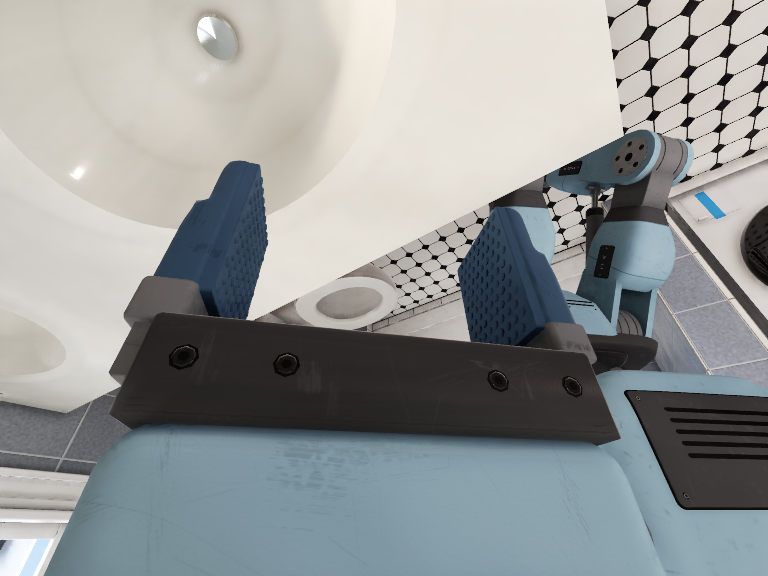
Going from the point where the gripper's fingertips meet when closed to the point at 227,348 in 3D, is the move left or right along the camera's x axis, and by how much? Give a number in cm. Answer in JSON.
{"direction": "left", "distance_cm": 2.6}

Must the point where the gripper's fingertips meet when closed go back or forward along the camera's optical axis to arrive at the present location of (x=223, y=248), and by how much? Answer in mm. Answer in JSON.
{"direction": "back", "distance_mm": 46}

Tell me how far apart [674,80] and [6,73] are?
5.374 feet

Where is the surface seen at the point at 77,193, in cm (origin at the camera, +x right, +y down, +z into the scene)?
(-36.7, -11.3, 39.3)

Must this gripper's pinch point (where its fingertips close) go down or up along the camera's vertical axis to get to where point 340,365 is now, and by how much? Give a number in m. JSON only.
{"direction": "down", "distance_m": 0.039}

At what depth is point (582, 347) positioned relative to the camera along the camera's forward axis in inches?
3.40

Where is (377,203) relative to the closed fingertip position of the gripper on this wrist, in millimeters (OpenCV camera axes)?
(-4, -78, 270)

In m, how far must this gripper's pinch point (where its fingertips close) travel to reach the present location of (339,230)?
0.314

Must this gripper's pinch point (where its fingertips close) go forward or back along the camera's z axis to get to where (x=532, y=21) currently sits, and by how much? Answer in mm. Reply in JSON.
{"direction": "forward", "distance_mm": 130}

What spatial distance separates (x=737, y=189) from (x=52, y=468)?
8.586 feet

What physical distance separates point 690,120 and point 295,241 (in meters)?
1.577

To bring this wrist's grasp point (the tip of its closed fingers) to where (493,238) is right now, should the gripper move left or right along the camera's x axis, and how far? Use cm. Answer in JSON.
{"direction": "right", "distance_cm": 4.3}

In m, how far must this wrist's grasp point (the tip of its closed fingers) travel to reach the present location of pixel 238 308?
0.059

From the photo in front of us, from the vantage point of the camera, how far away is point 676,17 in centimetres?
97.6

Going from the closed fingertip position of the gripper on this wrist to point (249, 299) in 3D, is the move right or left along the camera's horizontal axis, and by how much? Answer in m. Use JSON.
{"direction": "left", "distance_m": 0.042}

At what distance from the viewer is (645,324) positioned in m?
0.832

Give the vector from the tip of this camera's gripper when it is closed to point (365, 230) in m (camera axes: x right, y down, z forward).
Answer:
(-0.021, -0.052, 0.306)

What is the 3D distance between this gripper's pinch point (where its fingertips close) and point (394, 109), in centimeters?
23.8

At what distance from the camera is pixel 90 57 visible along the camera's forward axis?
1.169ft

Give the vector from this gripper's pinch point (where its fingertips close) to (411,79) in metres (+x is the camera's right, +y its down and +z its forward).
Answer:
(0.028, -0.163, 0.166)
